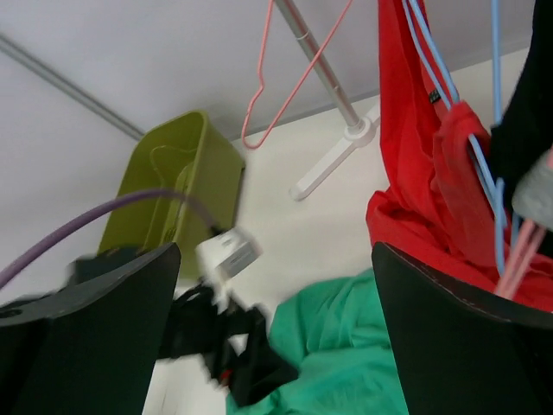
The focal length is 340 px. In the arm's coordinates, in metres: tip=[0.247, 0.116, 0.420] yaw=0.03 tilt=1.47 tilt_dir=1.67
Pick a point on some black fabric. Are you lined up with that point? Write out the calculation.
Black fabric: at (523, 136)
Where the gripper would land if lowered straight down: (448, 364)
Offset right in the image: about 0.116 m
Offset up in the image: about 0.071 m
Image right, in the arm's axes = (cos(yaw), sin(yaw)) = (cos(0.03), sin(0.03)) = (1.000, 0.030)
Image up, in the arm's axes = (-sin(yaw), cos(yaw)) = (-0.030, 1.000)
Move = offset right * image right + offset up * image up = 0.116 * (1.000, 0.030) + 0.071 * (-0.030, 1.000) = (0.114, 0.074) m
New position = tip + move = (0.247, 0.116) + (0.114, 0.074) = (0.361, 0.190) m
Length of the move = sqrt(0.114^2 + 0.074^2) = 0.136 m
Lined up (within 0.02 m)? 0.136 >= 0.02, so no
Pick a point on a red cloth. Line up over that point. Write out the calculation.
Red cloth: at (433, 213)
Where the gripper would land if lowered straight down: (448, 364)
Offset right in the image: about 0.041 m (measured in the arm's xy plane; from this camera angle, the point appears left of the landing spot)
Offset up in the image: about 0.163 m
Image right, in the arm's axes = (cos(yaw), sin(yaw)) = (cos(0.03), sin(0.03)) = (1.000, 0.030)
Image up, in the arm's axes = (-sin(yaw), cos(yaw)) = (-0.030, 1.000)
Move = offset right * image right + offset up * image up = 0.041 * (1.000, 0.030) + 0.163 * (-0.030, 1.000) = (0.036, 0.164) m
New position = tip + move = (0.247, 0.116) + (0.036, 0.164) = (0.283, 0.280) m
Length of the move = sqrt(0.036^2 + 0.164^2) = 0.168 m
Lined up before the move (within 0.02 m)? 0.168 >= 0.02, so no
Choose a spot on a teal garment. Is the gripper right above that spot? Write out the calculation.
Teal garment: at (329, 330)
Where the gripper would land if lowered straight down: (448, 364)
Offset right in the image: about -0.142 m
Offset up in the image: about 0.051 m
Image right, in the arm's axes = (cos(yaw), sin(yaw)) = (cos(0.03), sin(0.03)) = (1.000, 0.030)
Image up, in the arm's axes = (-sin(yaw), cos(yaw)) = (-0.030, 1.000)
Move = offset right * image right + offset up * image up = -0.142 * (1.000, 0.030) + 0.051 * (-0.030, 1.000) = (-0.144, 0.047) m
New position = tip + move = (0.247, 0.116) + (-0.144, 0.047) = (0.103, 0.163) m
Length of the move = sqrt((-0.144)^2 + 0.047^2) = 0.151 m
Lined up (within 0.02 m)? 0.151 >= 0.02, so no
